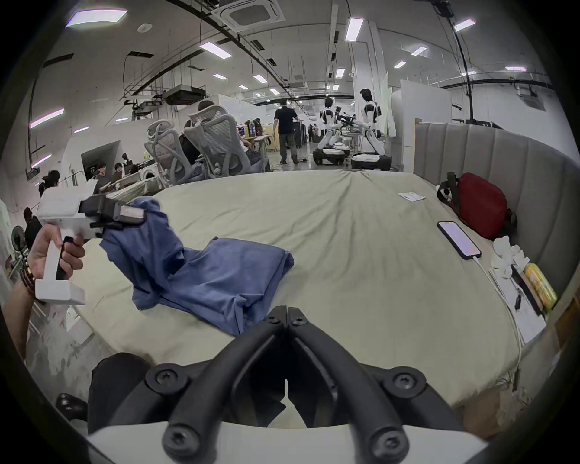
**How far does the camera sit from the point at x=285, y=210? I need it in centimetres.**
54 cm

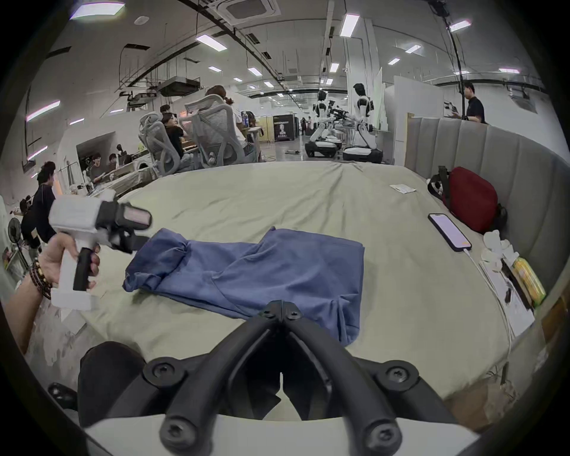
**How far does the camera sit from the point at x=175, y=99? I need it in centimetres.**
466 cm

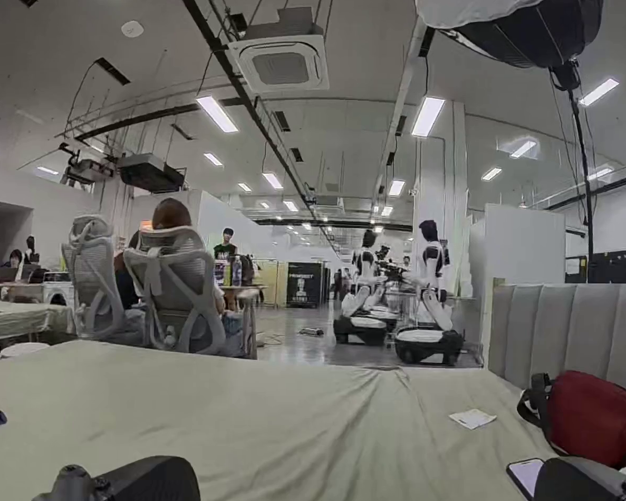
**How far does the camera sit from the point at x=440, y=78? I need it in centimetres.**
506 cm

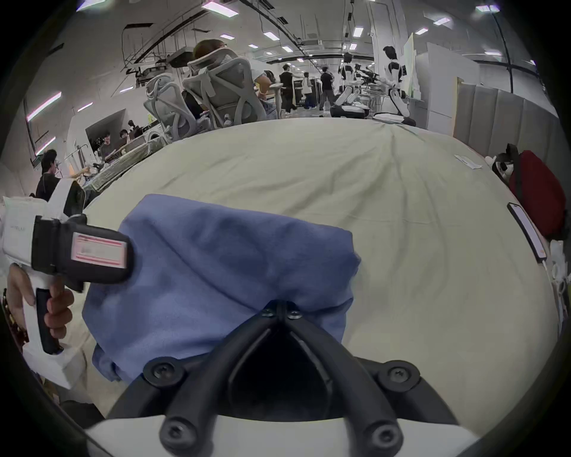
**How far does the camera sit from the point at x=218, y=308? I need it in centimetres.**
11 cm

